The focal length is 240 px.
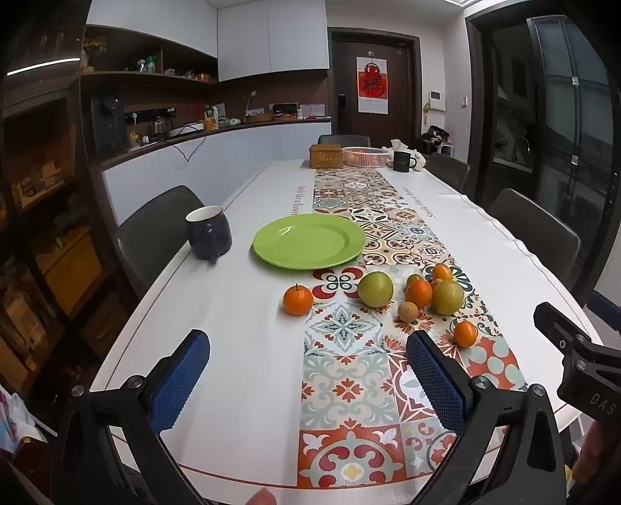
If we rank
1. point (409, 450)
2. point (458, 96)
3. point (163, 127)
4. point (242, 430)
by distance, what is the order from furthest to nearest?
point (458, 96) > point (163, 127) > point (242, 430) > point (409, 450)

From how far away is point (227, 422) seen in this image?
0.640 feet

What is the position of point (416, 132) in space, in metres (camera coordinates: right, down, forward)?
(1.155, -1.394, 2.067)

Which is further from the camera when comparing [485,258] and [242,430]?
[485,258]

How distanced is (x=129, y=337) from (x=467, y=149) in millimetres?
2469

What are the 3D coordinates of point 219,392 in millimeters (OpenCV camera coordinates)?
(-98, 142, 225)

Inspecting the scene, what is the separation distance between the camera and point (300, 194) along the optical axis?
75.2 cm

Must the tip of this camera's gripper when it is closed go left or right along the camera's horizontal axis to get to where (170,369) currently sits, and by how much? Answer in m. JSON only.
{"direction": "left", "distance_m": 0.051}

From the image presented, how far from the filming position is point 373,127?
7.347 feet

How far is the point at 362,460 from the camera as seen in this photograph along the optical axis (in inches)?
6.26

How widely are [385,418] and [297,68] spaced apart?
2.308m

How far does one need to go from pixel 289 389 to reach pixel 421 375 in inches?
7.04

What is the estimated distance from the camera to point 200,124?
128.3cm

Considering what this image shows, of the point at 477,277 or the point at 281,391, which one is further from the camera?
the point at 477,277

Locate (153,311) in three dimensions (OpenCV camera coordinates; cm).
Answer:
(-25.4, 7.8, 32.8)

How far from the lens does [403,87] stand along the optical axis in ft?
6.329

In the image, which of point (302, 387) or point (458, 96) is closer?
point (302, 387)

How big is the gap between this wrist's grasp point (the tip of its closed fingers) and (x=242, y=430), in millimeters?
157

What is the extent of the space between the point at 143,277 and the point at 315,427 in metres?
0.423

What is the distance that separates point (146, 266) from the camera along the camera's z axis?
0.422m

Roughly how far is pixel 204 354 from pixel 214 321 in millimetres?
234

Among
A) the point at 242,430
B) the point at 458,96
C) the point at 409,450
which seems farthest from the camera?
the point at 458,96

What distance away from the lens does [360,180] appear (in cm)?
87.3

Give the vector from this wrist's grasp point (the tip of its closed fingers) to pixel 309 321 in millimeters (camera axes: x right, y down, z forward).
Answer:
(2, 42, 181)

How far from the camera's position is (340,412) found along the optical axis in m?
0.204

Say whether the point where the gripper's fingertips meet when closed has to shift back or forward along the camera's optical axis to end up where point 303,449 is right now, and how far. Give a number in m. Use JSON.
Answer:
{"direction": "forward", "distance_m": 0.043}

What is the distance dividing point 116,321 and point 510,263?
151.7cm
